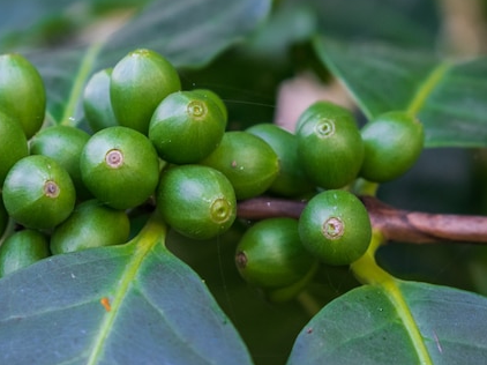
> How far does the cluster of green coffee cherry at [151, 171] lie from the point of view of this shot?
20.0 centimeters
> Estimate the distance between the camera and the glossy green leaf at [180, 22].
26.4 centimeters
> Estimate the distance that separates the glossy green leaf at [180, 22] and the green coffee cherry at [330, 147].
6.7 centimeters
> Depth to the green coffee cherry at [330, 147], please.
20.7 centimeters
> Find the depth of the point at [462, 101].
25.6 centimeters
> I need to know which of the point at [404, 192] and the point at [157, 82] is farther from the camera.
The point at [404, 192]
